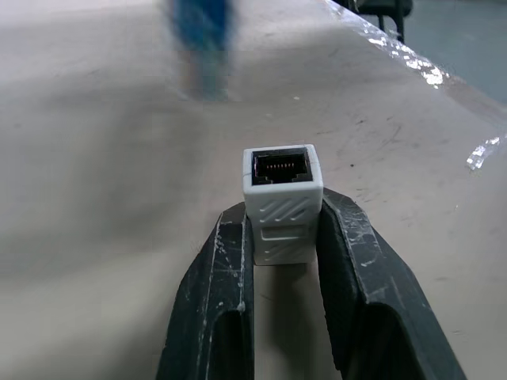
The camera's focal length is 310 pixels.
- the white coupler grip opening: 19 mm.
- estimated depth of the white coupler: 80 mm.
